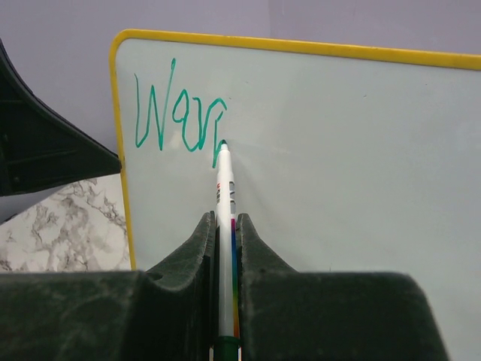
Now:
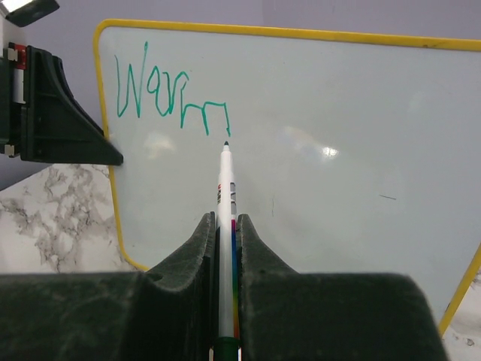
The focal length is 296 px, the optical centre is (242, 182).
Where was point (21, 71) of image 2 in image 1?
moved
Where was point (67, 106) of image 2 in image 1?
moved
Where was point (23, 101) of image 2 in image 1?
moved
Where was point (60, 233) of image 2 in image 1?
hidden
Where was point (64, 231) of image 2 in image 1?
hidden
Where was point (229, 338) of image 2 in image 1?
on the gripper
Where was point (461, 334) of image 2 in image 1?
out of view
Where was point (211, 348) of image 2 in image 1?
on the gripper
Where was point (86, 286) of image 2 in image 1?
on the gripper
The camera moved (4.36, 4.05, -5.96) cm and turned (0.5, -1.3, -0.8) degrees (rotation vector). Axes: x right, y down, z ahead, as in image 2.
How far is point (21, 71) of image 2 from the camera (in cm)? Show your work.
In image 1: it moved, so can't triangulate
Depth ~ 24.6 cm
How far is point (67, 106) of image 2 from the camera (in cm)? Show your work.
In image 1: it moved, so can't triangulate
Depth ~ 27.0 cm
